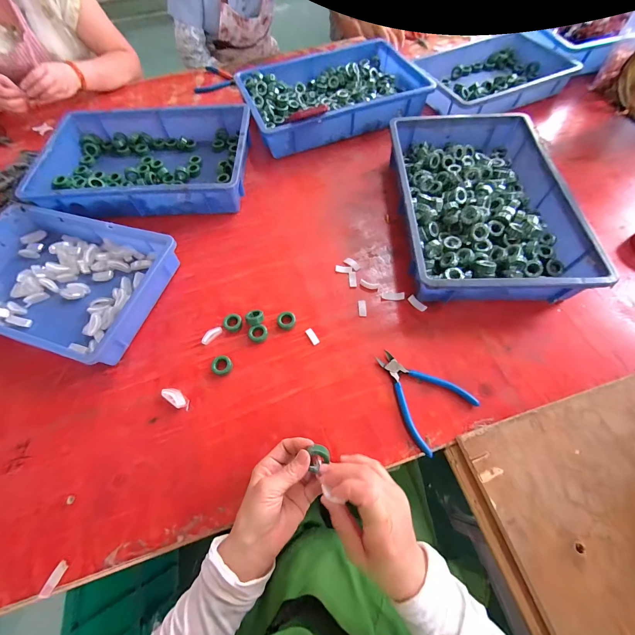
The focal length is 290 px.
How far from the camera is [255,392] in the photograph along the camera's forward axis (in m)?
0.448

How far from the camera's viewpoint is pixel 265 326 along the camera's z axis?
50.2cm

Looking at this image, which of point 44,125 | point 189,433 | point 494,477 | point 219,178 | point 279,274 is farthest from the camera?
point 44,125

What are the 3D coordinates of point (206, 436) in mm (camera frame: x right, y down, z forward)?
(-160, 171, 423)

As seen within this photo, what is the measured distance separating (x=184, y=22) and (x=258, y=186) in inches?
31.55

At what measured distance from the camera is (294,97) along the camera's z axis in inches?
30.89

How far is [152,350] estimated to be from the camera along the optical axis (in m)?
0.490

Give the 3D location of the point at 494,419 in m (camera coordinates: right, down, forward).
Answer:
(0.254, 0.146, 0.422)

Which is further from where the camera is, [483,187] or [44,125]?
[44,125]

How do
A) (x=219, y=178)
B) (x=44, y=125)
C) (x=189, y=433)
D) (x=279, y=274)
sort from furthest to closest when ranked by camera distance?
(x=44, y=125) → (x=219, y=178) → (x=279, y=274) → (x=189, y=433)

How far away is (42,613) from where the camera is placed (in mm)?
812

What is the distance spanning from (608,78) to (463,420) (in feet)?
3.315

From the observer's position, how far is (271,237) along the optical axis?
600mm

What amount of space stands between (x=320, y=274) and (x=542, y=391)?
0.395 m

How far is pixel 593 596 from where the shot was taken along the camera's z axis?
1.068 ft

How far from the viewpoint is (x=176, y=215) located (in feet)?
2.070

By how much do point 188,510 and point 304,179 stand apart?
649 mm

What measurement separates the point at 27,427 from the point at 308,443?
0.432m

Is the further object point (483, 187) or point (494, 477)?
point (483, 187)

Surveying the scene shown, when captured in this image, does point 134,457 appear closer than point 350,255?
Yes

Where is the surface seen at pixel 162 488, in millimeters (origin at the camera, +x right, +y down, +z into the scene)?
(-209, 230, 396)

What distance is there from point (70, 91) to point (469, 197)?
3.408ft

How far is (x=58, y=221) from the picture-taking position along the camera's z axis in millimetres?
574
